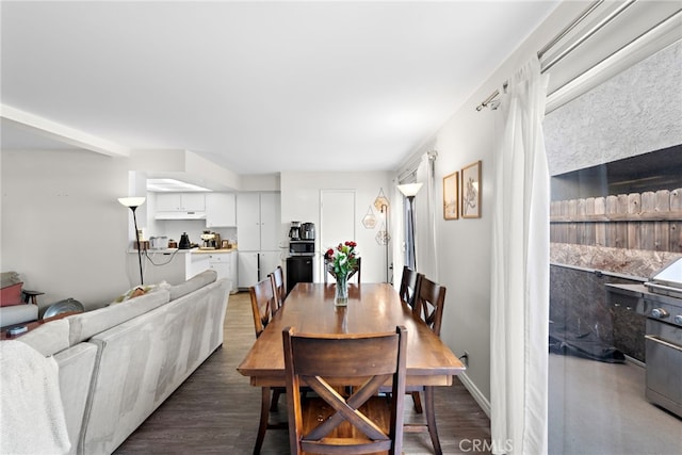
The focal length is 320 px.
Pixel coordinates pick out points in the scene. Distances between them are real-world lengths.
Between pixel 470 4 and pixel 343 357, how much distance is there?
1.64m

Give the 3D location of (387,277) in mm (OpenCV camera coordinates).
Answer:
(912, 985, 6246)

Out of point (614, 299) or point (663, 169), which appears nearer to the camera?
point (663, 169)

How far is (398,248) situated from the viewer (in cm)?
523

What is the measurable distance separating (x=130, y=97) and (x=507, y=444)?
11.6ft

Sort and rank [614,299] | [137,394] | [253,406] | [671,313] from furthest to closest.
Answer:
1. [253,406]
2. [137,394]
3. [614,299]
4. [671,313]

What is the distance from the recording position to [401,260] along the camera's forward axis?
5.14 m

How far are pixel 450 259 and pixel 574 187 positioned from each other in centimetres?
154

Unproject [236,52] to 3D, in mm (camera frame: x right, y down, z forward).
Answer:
(-624, -1038, 1887)

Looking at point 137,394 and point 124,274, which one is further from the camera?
point 124,274

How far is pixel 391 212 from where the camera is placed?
6129 millimetres

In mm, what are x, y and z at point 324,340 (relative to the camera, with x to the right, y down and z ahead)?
(-57, 391, 1100)

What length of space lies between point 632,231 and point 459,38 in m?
1.28

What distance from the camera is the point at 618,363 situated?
133 cm

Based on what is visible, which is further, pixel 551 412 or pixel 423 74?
pixel 423 74

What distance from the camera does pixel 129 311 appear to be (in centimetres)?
207

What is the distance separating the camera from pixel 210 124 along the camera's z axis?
3.23m

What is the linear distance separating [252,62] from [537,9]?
1.58m

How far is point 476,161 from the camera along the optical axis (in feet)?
7.93

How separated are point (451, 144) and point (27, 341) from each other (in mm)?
3184

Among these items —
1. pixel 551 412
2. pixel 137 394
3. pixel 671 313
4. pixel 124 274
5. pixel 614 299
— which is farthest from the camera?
pixel 124 274

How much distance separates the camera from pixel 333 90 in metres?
2.42

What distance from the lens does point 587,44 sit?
1335mm
